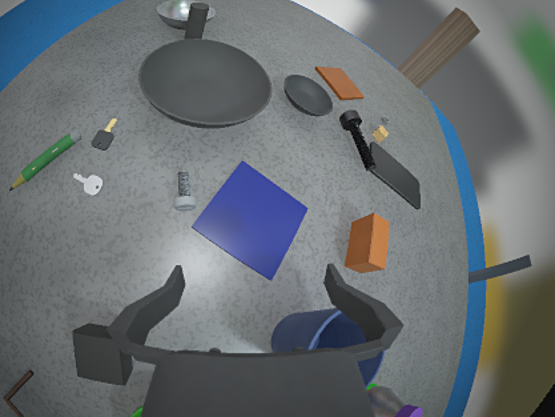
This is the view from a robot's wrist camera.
Measured point to point, the tile @ x=252, y=220 and the cube @ x=100, y=356 are 200 mm apart.
In this photo, of the cube @ x=100, y=356 and the marker @ x=47, y=157, the one closer to the camera is the cube.
From the lens, the key @ x=91, y=184 is about 172 mm away.
Seen from the camera, the block @ x=368, y=244 lies at a depth of 254 mm.
The camera sees the bolt @ x=184, y=200 at a depth of 196 mm.
